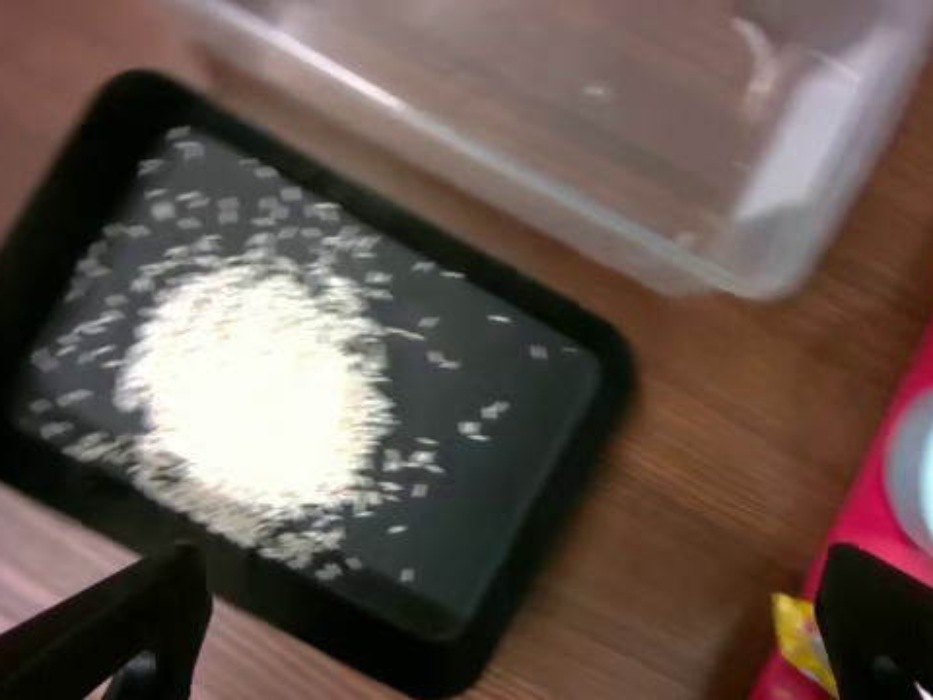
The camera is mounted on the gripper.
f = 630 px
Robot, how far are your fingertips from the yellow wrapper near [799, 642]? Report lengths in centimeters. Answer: ~28.4 centimeters
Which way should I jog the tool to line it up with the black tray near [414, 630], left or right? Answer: Left
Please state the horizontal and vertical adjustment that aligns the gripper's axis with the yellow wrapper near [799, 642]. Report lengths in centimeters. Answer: Right by 14.1 centimeters and down by 19.7 centimeters
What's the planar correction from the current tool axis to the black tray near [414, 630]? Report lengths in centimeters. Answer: Left by 5.0 centimeters and down by 18.6 centimeters
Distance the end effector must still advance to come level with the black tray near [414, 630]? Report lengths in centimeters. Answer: ~14.6 centimeters
